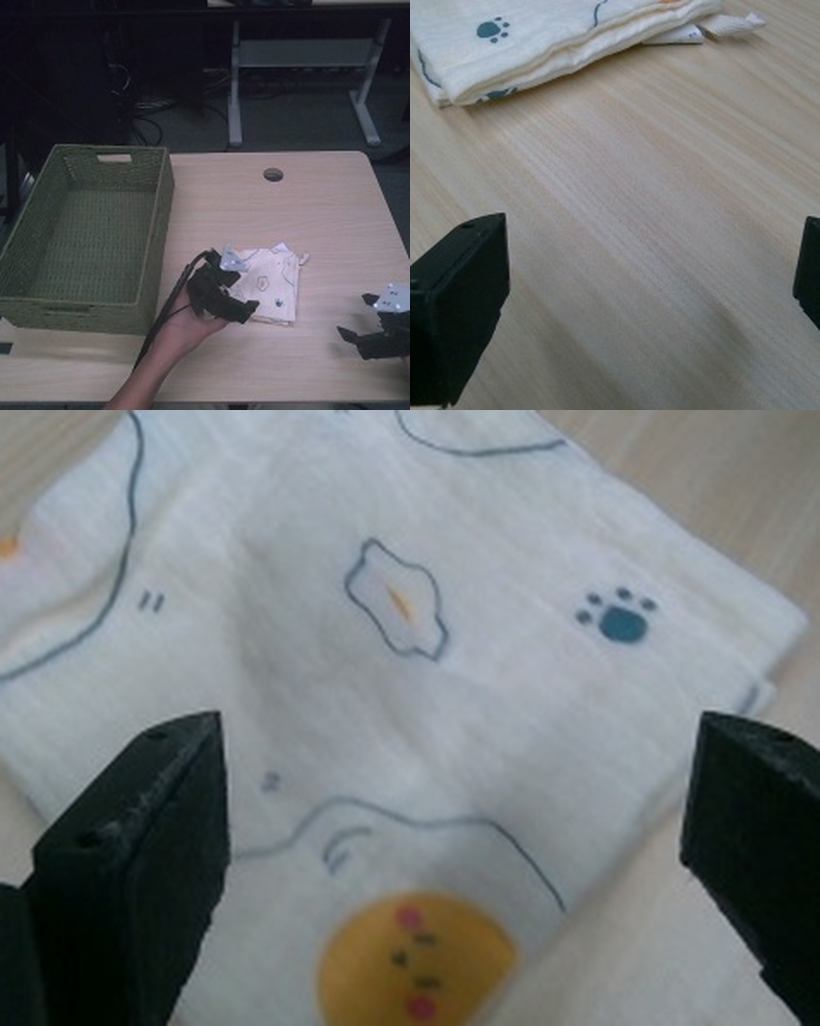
Along the camera's viewing axis, point [88, 632] is 7 in out.
Looking through the camera, the folded cloth at [390, 665] is about 7 in away.
When point [239, 522] and point [811, 817] are compared by camera distance, the farther is point [239, 522].
The distance from the camera to point [292, 532] is 7 in.
Between point [88, 632] and the folded cloth at [390, 665], the distance is 3 in.
The distance from the camera to point [382, 432] comes out to 8 in.
Taking depth into account, point [292, 532] and point [721, 505] are 4 in apart.
The range from the camera to point [721, 505] is 8 in.
